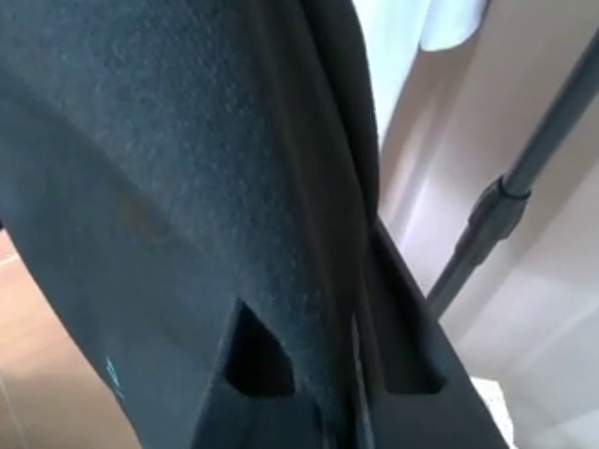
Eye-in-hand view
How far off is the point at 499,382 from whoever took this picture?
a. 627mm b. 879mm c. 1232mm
c
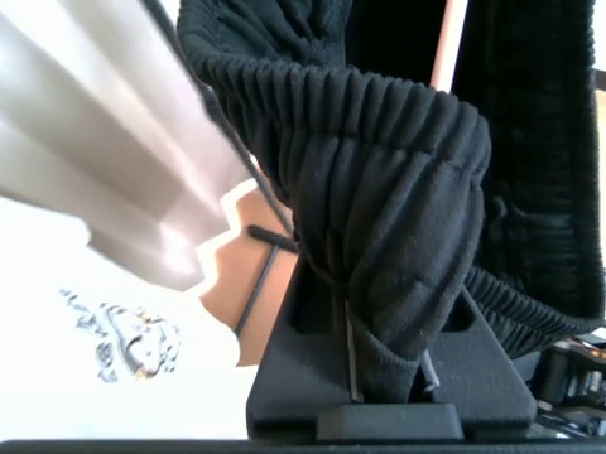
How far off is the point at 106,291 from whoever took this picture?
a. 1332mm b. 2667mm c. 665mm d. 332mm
c
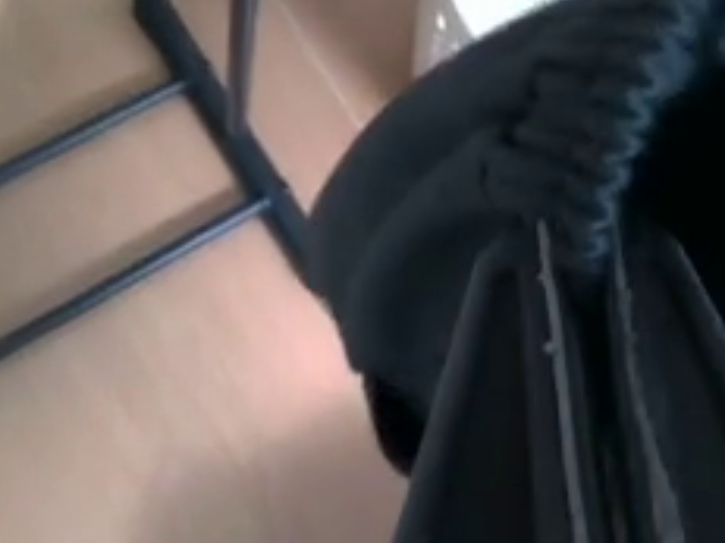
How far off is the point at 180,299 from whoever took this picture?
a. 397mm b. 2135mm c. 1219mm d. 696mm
c
